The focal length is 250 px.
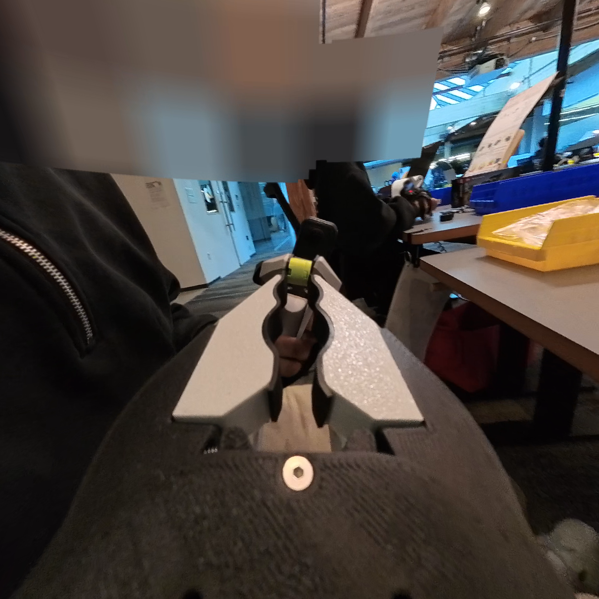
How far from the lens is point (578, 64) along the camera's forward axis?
15.265 feet

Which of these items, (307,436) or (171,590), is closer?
(171,590)

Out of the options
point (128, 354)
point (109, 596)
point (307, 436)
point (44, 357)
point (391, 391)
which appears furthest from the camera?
point (307, 436)

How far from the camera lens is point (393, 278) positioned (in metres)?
1.076

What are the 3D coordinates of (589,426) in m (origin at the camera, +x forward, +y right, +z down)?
(0.853, 0.983, 0.432)

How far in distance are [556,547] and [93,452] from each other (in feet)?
3.175

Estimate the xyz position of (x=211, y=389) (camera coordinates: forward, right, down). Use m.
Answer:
(0.071, -0.025, 0.025)

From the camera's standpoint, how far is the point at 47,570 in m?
0.041

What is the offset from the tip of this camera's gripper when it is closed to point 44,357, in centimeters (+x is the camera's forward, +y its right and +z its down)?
(0.9, -16.5, 5.2)

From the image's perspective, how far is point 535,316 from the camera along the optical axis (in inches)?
14.06

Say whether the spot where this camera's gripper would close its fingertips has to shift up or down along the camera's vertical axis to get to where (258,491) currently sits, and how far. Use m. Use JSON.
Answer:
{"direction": "down", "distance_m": 0.050}

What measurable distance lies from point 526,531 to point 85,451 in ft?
0.756

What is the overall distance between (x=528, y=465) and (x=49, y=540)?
1145 millimetres

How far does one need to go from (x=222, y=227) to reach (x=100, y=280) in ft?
16.462

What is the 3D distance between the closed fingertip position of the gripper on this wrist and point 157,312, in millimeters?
195

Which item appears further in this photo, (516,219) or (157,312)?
(516,219)

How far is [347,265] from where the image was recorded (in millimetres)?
1070

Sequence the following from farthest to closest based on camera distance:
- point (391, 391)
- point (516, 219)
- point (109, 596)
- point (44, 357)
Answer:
point (516, 219), point (44, 357), point (391, 391), point (109, 596)

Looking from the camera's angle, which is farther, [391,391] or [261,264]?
[261,264]

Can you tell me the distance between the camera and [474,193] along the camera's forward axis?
3.180 ft

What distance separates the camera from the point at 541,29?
4.281 m

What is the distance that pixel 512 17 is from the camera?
3960mm

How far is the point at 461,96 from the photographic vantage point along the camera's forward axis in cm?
492.9

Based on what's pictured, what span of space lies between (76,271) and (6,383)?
8.8cm

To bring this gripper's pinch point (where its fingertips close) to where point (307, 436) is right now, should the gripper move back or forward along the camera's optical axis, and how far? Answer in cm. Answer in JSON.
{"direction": "forward", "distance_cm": 17.8}

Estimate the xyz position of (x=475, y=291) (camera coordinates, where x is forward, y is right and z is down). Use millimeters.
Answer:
(485, 339, -15)

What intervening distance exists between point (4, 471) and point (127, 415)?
144mm
